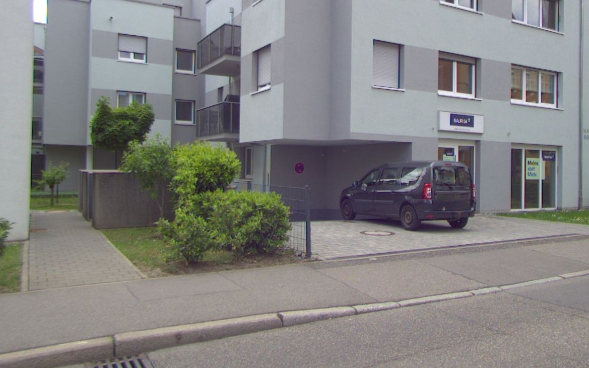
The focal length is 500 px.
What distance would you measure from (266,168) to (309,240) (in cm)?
874

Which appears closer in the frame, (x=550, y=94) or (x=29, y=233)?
(x=29, y=233)

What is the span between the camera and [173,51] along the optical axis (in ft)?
90.9

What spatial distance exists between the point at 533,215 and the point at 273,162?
8926mm

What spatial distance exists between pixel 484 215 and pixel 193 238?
10335mm

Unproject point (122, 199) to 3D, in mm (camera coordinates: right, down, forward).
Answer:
(-4000, 338, 11874)

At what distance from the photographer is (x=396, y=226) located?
12.2 meters

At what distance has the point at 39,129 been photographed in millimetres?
25256

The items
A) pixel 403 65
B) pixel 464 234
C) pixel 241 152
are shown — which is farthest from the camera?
pixel 241 152

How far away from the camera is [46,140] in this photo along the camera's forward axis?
2492cm

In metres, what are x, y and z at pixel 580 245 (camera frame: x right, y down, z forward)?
(5.66, 1.17, 9.59)

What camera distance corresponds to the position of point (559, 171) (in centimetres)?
1818

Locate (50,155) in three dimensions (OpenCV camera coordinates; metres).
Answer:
(-12.55, -1.46, 26.24)

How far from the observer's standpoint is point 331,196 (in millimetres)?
18679

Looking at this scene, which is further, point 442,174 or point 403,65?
point 403,65

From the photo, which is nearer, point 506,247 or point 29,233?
point 506,247

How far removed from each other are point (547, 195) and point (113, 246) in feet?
52.4

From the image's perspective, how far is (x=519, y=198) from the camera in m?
17.5

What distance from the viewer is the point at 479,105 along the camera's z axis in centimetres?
1611

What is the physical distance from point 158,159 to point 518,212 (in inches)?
428

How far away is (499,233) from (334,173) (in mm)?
8318

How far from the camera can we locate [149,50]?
25.5 metres

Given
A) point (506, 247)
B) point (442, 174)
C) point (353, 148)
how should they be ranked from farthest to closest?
point (353, 148)
point (442, 174)
point (506, 247)
